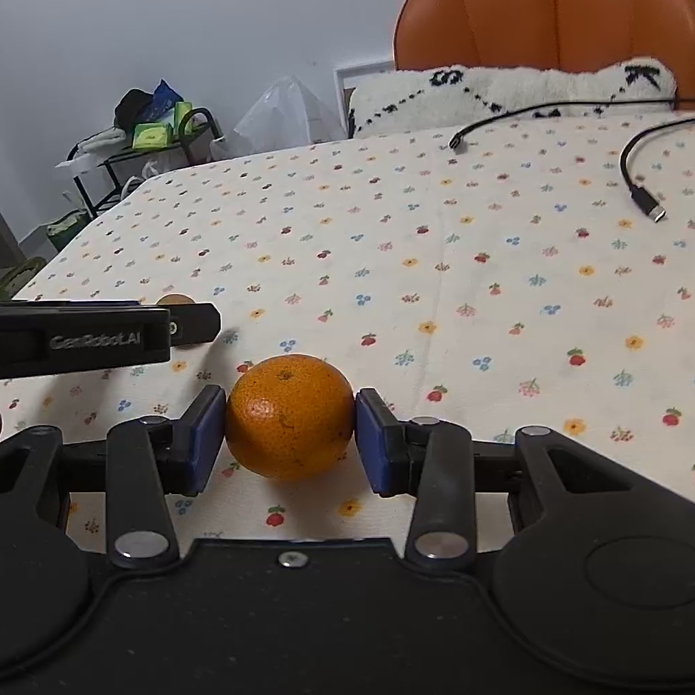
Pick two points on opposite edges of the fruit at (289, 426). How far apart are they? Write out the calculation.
Physical size ≈ 3.4 cm
Edge pixels: (289, 354), (289, 480)
Apparent size = 480 - 354 = 126 px
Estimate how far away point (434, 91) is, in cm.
64.6
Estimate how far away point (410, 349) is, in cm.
20.7
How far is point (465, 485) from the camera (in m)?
0.07
